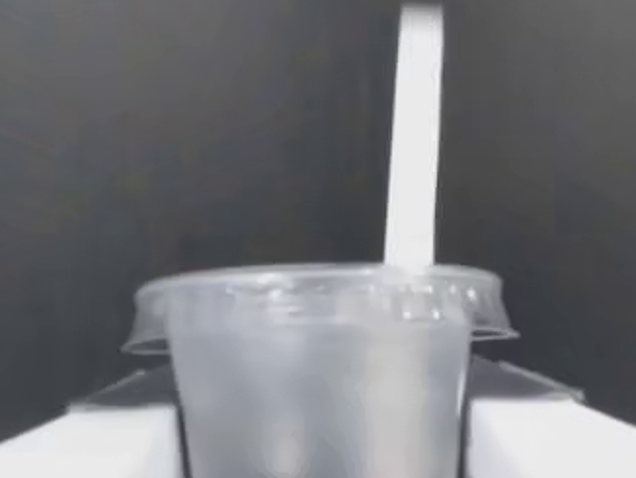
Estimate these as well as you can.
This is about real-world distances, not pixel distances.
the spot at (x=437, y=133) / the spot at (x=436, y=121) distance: 0.3 centimetres.
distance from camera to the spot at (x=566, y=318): 23.1 centimetres.
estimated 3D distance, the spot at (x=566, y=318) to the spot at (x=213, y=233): 7.0 centimetres.
